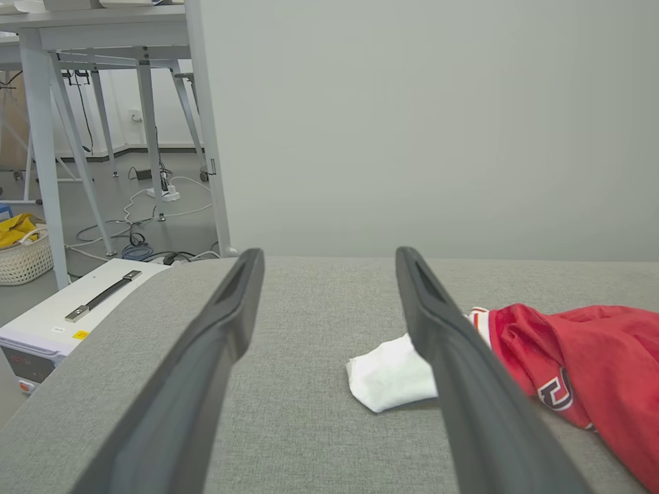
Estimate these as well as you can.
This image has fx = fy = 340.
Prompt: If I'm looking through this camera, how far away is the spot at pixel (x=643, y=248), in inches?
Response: Approximately 27.9 in.

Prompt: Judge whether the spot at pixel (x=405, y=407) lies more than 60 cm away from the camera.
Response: nope

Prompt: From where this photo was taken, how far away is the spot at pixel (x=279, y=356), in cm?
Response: Roughly 31.9 cm.

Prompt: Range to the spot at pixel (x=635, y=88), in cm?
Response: It's roughly 57.1 cm from the lens.

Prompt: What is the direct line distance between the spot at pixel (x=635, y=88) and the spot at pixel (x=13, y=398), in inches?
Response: Around 54.4 in, point to point.

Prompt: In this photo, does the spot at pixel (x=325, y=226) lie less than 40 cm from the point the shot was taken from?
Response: nope

